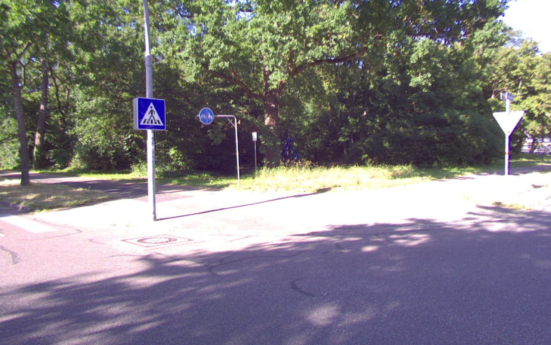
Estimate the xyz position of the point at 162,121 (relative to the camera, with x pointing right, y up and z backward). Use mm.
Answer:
(-2799, 1217, -9035)

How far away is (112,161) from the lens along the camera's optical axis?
93.1 feet

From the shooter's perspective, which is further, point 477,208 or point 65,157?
point 65,157

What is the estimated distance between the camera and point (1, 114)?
36.2 metres

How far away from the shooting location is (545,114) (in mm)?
37884

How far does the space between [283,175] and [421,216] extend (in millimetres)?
10081

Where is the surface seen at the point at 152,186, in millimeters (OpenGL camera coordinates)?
(-5676, -638, -17012)

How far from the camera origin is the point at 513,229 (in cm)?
771

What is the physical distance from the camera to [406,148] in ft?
88.6

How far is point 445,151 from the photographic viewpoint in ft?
87.2

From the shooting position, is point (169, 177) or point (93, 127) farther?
point (93, 127)

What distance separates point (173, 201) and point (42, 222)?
3.92 m

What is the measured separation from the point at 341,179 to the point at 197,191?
7.02 meters

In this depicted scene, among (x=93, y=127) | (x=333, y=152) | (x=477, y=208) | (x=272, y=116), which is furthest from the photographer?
(x=333, y=152)

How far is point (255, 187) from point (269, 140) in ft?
24.4

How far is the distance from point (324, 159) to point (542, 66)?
2280cm

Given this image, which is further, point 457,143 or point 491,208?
point 457,143

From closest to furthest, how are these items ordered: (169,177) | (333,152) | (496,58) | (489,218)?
(489,218)
(496,58)
(169,177)
(333,152)

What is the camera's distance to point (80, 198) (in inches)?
510

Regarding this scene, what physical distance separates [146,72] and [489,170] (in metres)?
21.6

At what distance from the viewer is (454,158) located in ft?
88.0

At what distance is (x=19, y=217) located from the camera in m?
9.86

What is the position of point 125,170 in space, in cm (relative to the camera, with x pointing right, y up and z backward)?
(-1215, 19, -2977)
